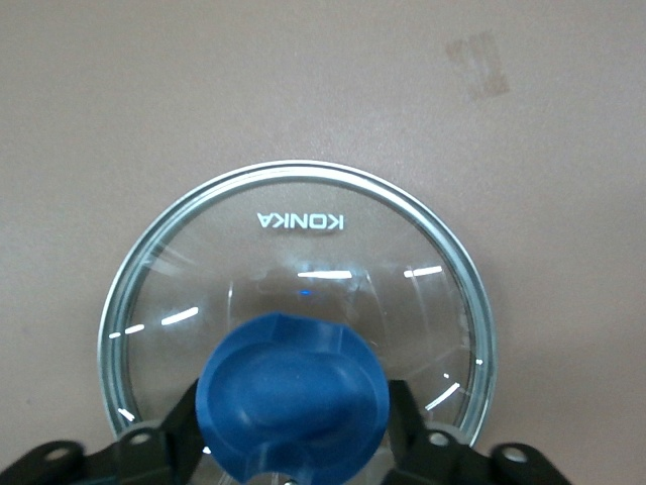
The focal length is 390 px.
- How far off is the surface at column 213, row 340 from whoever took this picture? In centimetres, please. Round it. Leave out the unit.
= 17
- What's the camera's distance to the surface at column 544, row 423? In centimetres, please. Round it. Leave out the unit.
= 17
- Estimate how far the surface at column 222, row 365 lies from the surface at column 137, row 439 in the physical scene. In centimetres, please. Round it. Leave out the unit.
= 3
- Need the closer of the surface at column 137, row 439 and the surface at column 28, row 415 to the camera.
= surface at column 137, row 439
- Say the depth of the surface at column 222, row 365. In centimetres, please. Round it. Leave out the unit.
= 12
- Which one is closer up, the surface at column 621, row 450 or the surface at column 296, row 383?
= surface at column 296, row 383
